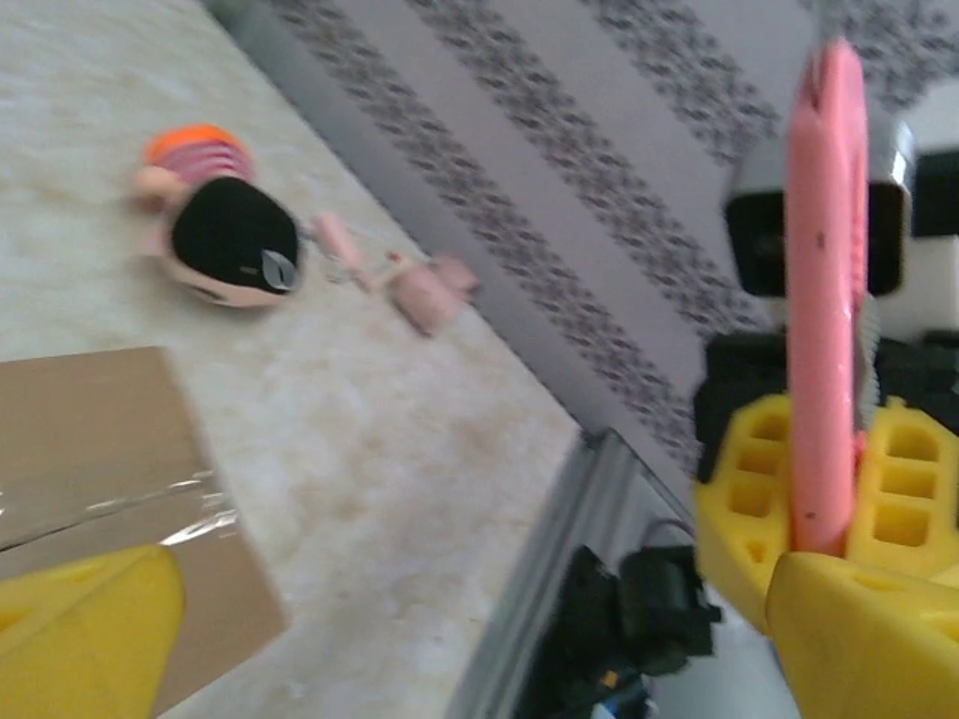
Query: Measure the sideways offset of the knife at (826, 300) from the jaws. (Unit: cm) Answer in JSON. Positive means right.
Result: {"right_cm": 6.5}
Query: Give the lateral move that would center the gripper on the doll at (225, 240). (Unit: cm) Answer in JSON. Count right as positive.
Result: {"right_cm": -18.2}
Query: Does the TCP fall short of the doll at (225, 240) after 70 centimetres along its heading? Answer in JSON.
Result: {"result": false}
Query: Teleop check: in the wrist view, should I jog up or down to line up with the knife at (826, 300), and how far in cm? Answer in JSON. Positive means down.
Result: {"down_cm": -3.5}
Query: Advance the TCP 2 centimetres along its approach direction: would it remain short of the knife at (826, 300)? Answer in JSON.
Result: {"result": true}
